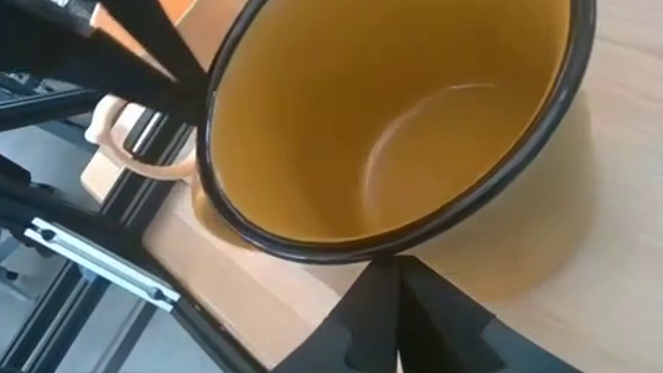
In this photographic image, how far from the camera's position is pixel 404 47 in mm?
191

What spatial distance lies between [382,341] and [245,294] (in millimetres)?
399

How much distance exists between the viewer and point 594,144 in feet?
0.584

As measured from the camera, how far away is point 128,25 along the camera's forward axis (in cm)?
14.7

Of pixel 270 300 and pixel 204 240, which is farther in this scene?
pixel 204 240

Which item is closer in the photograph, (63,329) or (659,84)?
(659,84)

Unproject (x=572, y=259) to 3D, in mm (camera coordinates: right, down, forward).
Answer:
(88, 26, 168)

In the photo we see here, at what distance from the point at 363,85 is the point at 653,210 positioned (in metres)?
0.117

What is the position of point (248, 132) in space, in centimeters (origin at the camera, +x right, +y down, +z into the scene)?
(-2.8, -1.8, 16.3)

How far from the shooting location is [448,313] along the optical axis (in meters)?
0.072

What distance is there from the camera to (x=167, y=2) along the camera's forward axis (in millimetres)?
260

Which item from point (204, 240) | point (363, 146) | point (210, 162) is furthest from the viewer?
point (204, 240)

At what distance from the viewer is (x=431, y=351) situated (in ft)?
0.245

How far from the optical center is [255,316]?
0.429 metres

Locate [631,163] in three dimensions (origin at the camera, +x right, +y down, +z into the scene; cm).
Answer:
(11.0, -0.8, 16.8)

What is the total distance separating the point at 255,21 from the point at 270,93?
0.025 metres

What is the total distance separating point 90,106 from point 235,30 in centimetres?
36.4

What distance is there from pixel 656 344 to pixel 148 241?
509 mm

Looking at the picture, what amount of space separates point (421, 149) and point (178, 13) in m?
0.155

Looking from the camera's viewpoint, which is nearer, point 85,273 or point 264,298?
point 264,298

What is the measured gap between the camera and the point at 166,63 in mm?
156

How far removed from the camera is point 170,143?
1.891ft

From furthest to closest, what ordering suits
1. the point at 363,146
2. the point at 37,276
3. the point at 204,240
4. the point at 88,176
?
the point at 37,276 > the point at 88,176 > the point at 204,240 > the point at 363,146
